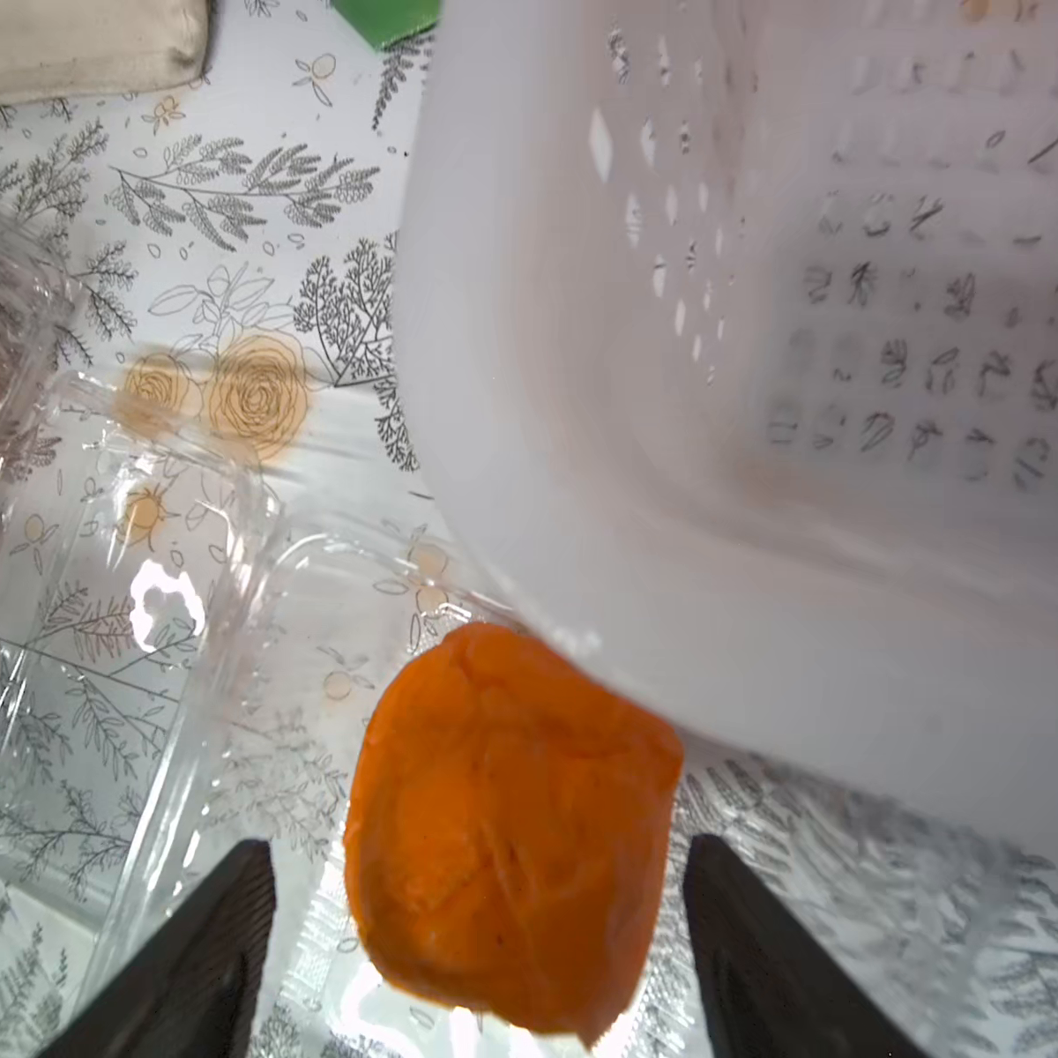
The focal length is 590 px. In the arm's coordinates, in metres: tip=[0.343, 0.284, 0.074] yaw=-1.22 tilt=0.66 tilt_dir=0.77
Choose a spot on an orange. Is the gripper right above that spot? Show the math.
Orange: at (518, 773)
Going straight down, the gripper lands at: (477, 866)
Offset right in the picture ≈ 0.006 m
Offset up in the picture ≈ 0.013 m
Picture right, in the arm's axes = (cos(yaw), sin(yaw)) = (cos(-1.22), sin(-1.22)) = (0.344, -0.939)
Picture up, in the arm's axes = (-sin(yaw), cos(yaw)) = (0.939, 0.344)
Move = offset right × picture right + offset up × picture up = 0.006 × (0.344, -0.939) + 0.013 × (0.939, 0.344) = (0.014, -0.001) m
New position = tip + move = (0.343, 0.284) + (0.014, -0.001) = (0.357, 0.283) m
Distance to move = √(0.014² + (-0.001)²) = 0.014 m
Lined up (within 0.02 m)? 0.014 < 0.02, so yes
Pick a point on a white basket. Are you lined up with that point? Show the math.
White basket: at (842, 314)
Going straight down, the gripper lands at: (477, 866)
Offset right in the picture ≈ 0.072 m
Offset up in the picture ≈ 0.105 m
Picture right, in the arm's axes = (cos(yaw), sin(yaw)) = (cos(-1.22), sin(-1.22)) = (0.344, -0.939)
Picture up, in the arm's axes = (-sin(yaw), cos(yaw)) = (0.939, 0.344)
Move = offset right × picture right + offset up × picture up = 0.072 × (0.344, -0.939) + 0.105 × (0.939, 0.344) = (0.123, -0.031) m
New position = tip + move = (0.343, 0.284) + (0.123, -0.031) = (0.466, 0.253) m
Distance to move = √(0.123² + (-0.031)²) = 0.127 m
Lined up (within 0.02 m)? 0.127 ≥ 0.02, so no
